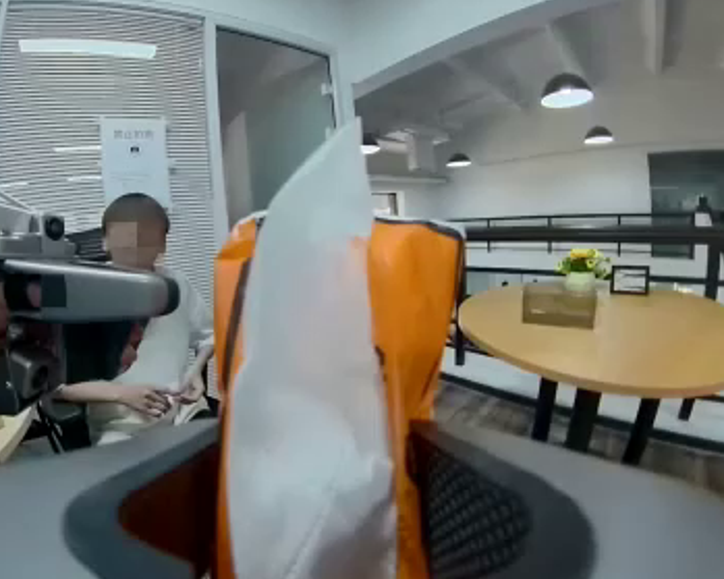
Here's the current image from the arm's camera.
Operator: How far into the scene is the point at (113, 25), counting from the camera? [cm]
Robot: The depth is 91.7 cm.
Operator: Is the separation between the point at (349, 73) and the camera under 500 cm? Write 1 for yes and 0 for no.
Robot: 1
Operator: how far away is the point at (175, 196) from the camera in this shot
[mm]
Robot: Somewhere near 1284 mm.
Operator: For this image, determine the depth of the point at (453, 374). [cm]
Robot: Estimated at 187.9 cm.
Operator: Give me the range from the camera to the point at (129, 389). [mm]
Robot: I'd say 663 mm.
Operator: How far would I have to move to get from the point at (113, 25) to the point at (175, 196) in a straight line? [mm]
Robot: 940 mm or so.
